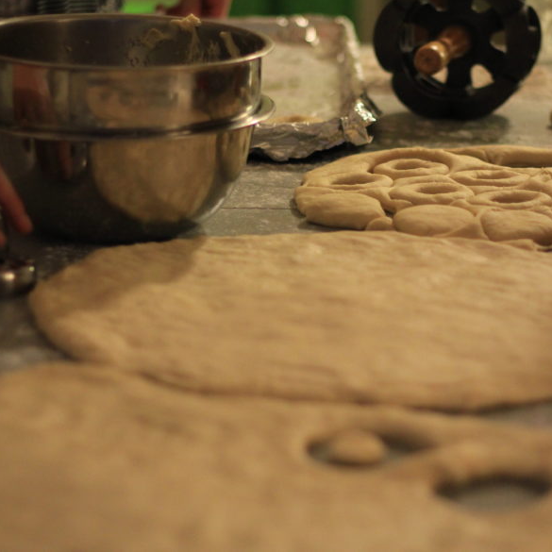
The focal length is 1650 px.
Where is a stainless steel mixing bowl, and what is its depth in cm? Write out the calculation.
Pixel: (119, 175)
Endpoints: (9, 175), (238, 175)
Apparent size = 238 − 9 = 229 px
True size ≈ 18.3 cm
Distance = focal length × true size / apparent size = 1650 × 18.3 / 229 = 131.9 cm
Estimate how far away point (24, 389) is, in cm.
112.0
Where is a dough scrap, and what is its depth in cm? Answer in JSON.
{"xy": [357, 319], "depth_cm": 121.5}
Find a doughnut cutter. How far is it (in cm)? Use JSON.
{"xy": [457, 38], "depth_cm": 168.5}
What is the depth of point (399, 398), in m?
1.12
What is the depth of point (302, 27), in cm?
204.0
